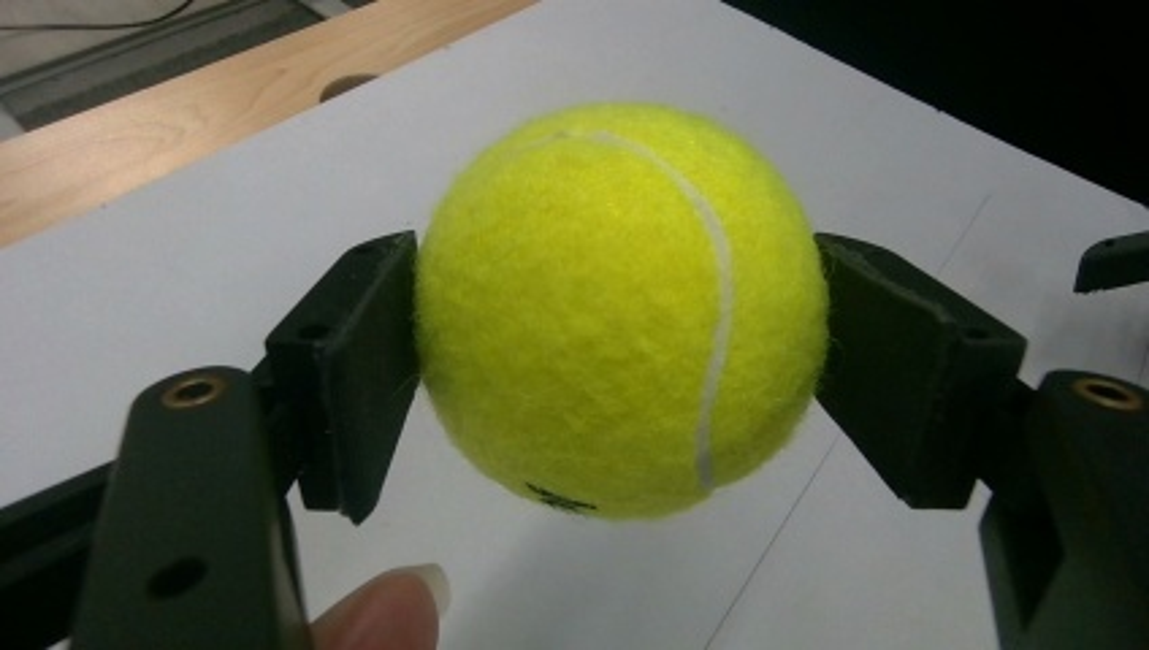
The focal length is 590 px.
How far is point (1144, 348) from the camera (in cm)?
27.8
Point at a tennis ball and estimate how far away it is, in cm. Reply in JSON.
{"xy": [619, 285], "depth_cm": 8.0}
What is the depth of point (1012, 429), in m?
0.075
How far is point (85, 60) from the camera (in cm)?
137.9
